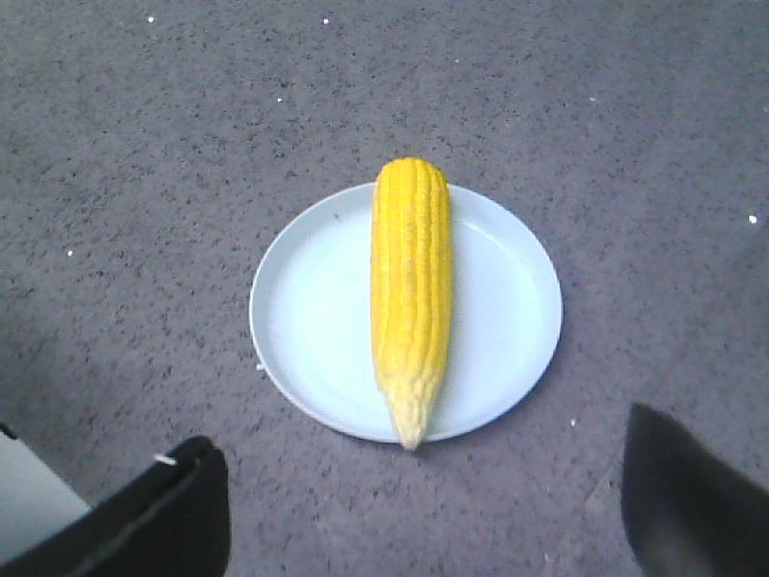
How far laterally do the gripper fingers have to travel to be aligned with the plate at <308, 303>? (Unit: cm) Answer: About 7.2 cm left.
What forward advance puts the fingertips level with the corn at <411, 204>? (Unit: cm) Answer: The corn at <411, 204>: 27.6 cm.
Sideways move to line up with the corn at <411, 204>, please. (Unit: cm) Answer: Probably 0.8 cm left.
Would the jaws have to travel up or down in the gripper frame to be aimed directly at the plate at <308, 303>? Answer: You'd move down.
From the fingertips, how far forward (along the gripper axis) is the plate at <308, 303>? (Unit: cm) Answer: 27.5 cm forward.
